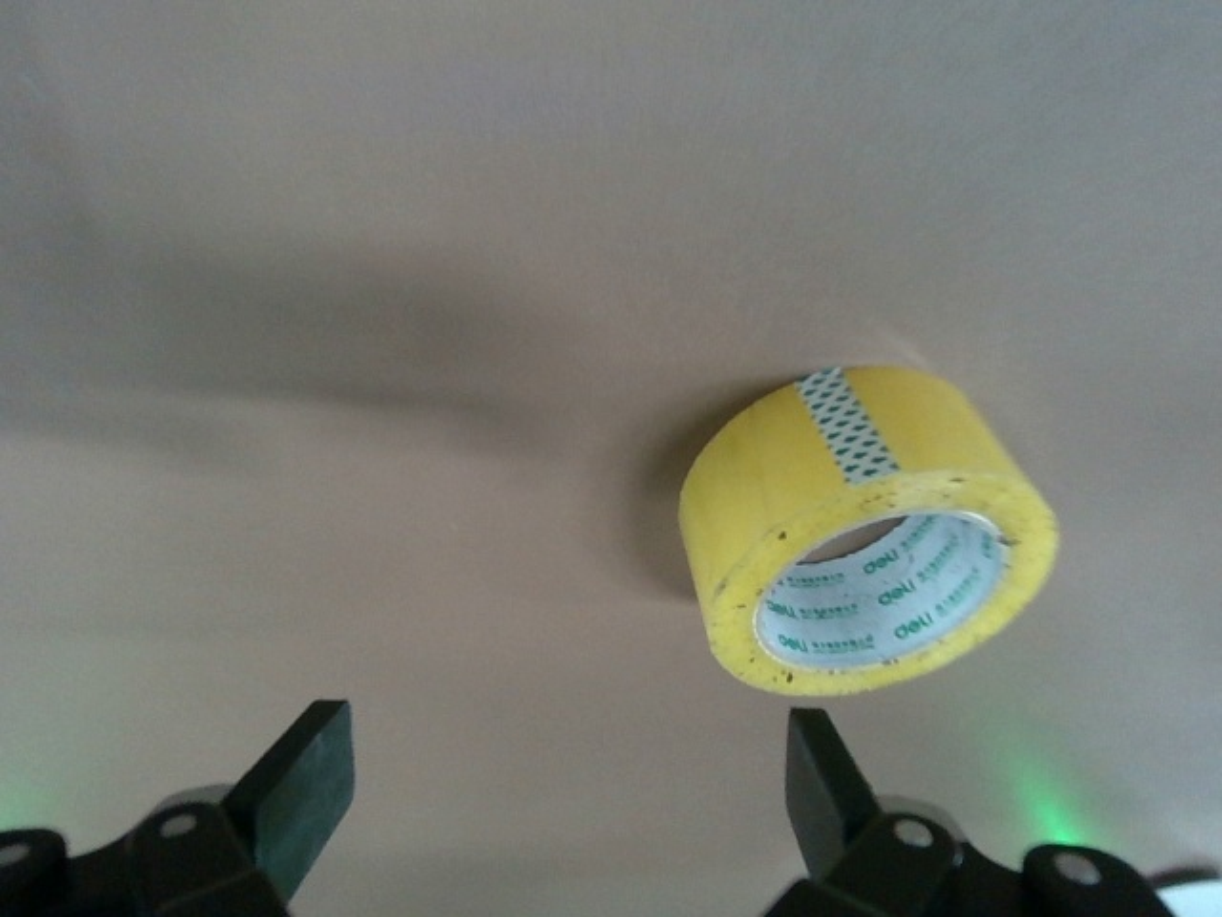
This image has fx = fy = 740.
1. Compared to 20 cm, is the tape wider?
no
